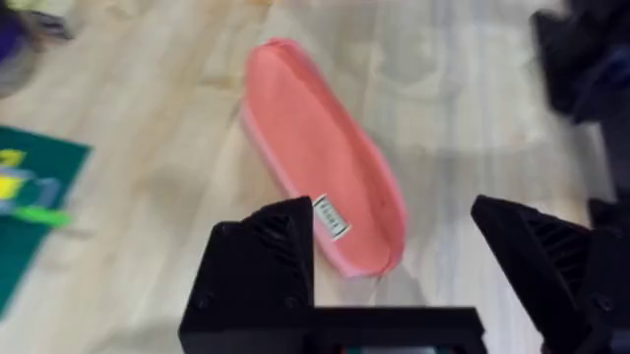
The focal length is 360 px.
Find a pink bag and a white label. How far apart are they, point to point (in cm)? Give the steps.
Pink bag: at (327, 162), depth ≈ 29.6 cm
White label: at (329, 216), depth ≈ 30.0 cm
Offset across the image ≈ 4.5 cm
Depth offset = 30.0 - 29.6 = 0.4 cm
Distance = √(offset across the image² + depth offset²) = √(4.5² + 0.4²) = 4.5 cm
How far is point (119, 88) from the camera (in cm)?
36.5
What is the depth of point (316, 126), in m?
0.295
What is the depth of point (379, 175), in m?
0.270
